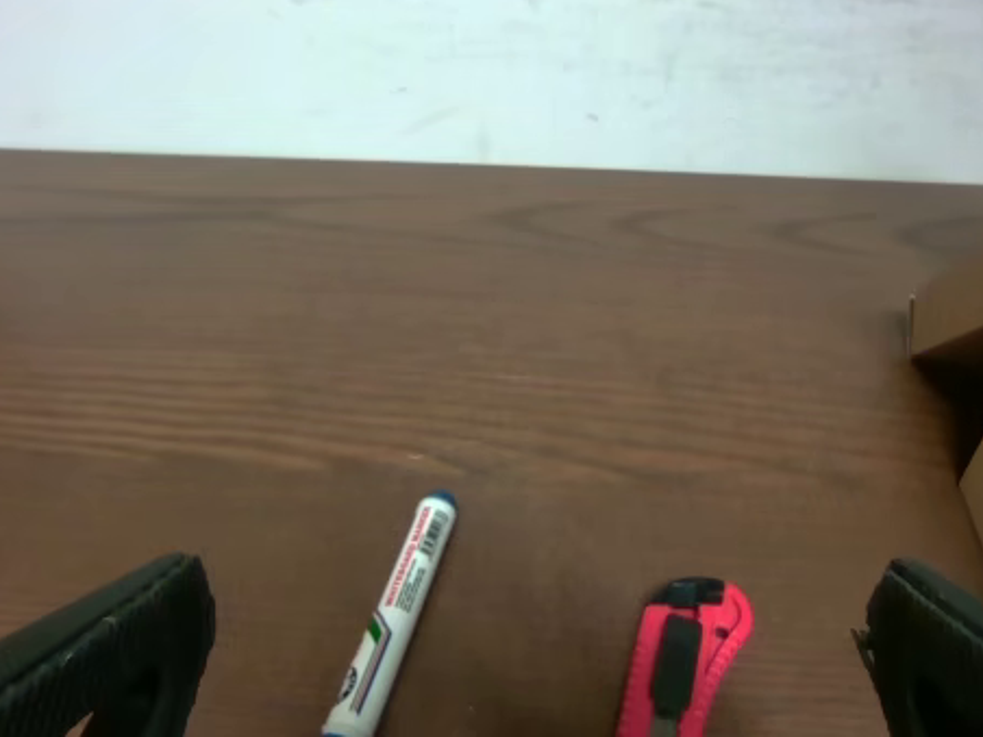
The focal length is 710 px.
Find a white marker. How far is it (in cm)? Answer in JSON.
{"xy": [362, 690], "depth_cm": 22.0}
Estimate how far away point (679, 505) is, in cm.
30.3
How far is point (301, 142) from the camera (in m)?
0.586
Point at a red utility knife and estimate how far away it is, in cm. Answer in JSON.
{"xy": [694, 625], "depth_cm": 24.3}
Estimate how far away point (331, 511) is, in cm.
29.6
